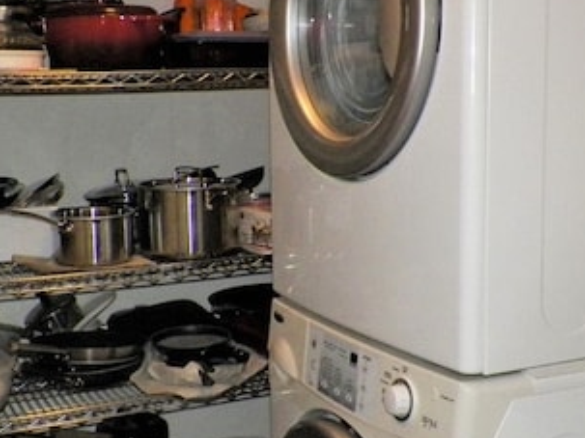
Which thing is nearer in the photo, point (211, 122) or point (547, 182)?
point (547, 182)

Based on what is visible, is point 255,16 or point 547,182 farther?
point 255,16

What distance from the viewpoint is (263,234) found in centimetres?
221

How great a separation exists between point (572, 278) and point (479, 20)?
414mm

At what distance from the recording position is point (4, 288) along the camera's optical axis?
192 cm

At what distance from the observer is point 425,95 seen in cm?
134

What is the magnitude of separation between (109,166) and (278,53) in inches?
35.0

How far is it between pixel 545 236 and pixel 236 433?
1.52 m

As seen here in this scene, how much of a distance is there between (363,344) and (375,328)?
46mm

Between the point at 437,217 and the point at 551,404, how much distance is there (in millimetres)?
335

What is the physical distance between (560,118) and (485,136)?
0.45ft

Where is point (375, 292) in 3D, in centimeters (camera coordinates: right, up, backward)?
(13, -12, -149)

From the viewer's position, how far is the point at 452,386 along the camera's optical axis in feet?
4.42

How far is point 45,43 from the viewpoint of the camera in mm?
1998

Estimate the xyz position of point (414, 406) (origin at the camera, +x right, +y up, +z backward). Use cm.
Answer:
(18, -28, -141)

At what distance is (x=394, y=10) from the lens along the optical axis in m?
1.45

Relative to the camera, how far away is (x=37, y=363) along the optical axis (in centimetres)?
210

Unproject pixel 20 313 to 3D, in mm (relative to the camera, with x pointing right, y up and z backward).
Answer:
(-711, -247, -2352)

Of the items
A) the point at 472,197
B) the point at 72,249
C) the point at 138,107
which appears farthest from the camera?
the point at 138,107

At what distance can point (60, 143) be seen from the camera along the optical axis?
7.72 feet

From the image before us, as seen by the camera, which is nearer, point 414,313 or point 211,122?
point 414,313

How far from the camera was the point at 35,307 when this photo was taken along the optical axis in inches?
92.9

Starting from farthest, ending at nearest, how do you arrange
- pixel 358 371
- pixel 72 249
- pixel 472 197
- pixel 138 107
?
pixel 138 107
pixel 72 249
pixel 358 371
pixel 472 197
